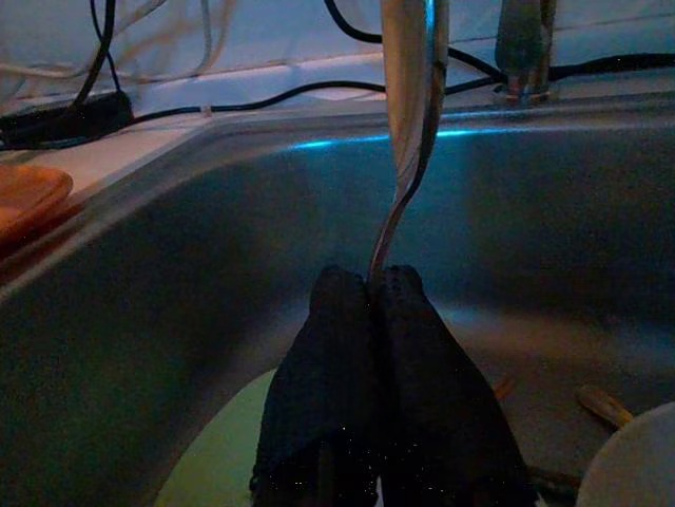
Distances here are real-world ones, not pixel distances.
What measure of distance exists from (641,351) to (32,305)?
379 mm

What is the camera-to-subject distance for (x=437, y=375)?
0.206 ft

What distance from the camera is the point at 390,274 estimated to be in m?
0.09

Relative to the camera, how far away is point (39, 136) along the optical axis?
442 millimetres

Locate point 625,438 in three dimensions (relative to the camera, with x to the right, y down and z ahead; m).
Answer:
(0.143, 0.095, 0.208)

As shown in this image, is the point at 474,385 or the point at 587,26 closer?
the point at 474,385

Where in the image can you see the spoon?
(410, 107)

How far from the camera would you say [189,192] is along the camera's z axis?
297 mm

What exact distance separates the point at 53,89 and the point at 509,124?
1.631ft

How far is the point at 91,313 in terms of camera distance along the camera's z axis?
0.769 ft

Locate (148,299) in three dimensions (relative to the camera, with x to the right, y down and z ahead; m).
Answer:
(-0.122, 0.033, 0.269)

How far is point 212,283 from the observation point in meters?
0.32

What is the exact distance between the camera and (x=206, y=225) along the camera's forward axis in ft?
1.01

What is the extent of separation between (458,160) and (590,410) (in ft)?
0.62

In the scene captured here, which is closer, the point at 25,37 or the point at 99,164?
the point at 99,164

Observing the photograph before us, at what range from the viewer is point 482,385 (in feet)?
0.21

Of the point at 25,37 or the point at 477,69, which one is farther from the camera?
the point at 25,37

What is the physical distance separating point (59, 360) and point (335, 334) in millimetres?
210
